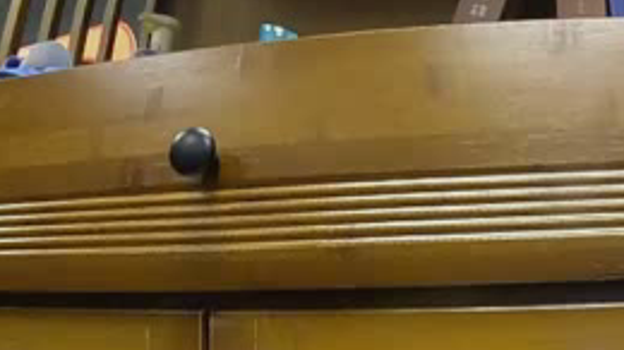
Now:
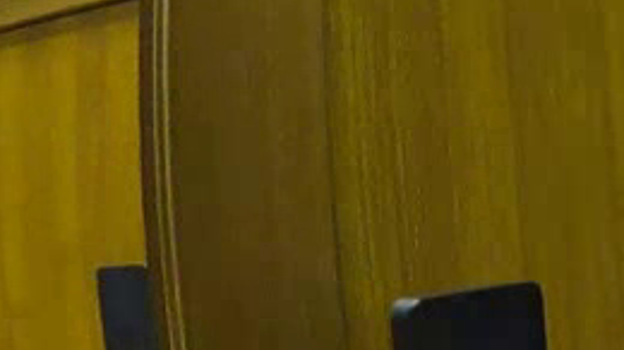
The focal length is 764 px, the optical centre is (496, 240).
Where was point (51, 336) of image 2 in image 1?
out of view
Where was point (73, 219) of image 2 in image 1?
out of view
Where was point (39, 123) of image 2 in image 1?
out of view
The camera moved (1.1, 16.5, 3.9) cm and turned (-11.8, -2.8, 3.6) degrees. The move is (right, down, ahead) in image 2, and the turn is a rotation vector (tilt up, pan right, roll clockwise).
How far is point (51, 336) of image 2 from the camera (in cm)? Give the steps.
Match in image 1: out of view, so can't triangulate
Depth by eye ≈ 40.0 cm
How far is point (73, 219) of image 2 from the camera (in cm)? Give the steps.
Match in image 1: out of view, so can't triangulate
Depth by eye ≈ 39.3 cm
